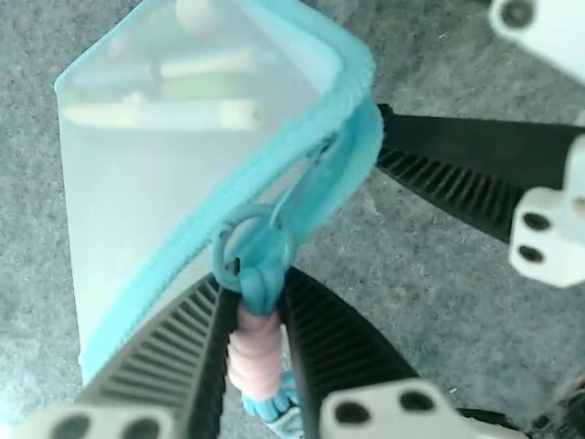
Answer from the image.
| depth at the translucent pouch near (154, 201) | 25.7 cm |
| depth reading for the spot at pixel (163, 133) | 24.9 cm |
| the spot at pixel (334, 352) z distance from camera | 8.9 cm |
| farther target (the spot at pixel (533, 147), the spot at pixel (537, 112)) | the spot at pixel (537, 112) |
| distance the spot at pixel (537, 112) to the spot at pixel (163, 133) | 21.0 cm |
